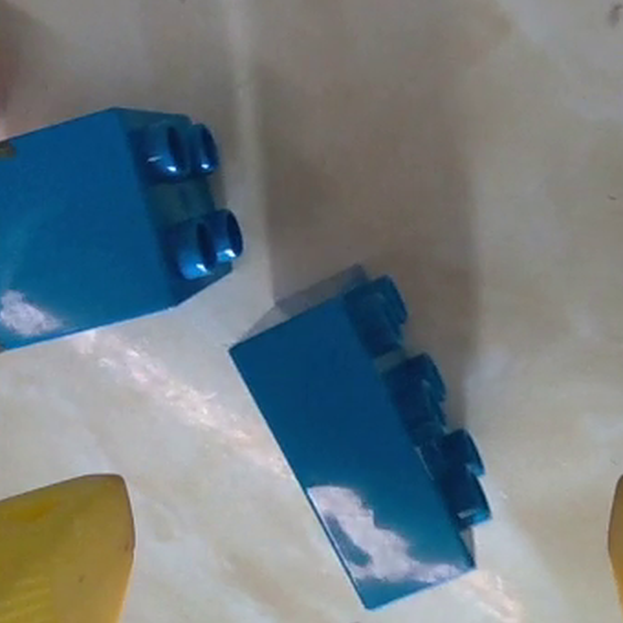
(1) If I push the blue lego near [85, 222] from its right side, will it move away from the centre or toward the centre of the photo?
Solution: away from the centre
(2) Which image half, right or left, should the arm drop a lid in so it shares a side with the blue lego near [85, 222]?
Solution: left
